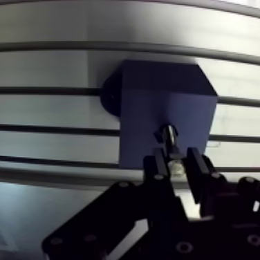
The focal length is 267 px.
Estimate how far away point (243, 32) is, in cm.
22.8
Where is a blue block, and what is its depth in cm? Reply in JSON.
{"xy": [165, 114], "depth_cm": 20.3}
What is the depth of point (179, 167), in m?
0.172
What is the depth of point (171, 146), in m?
0.185
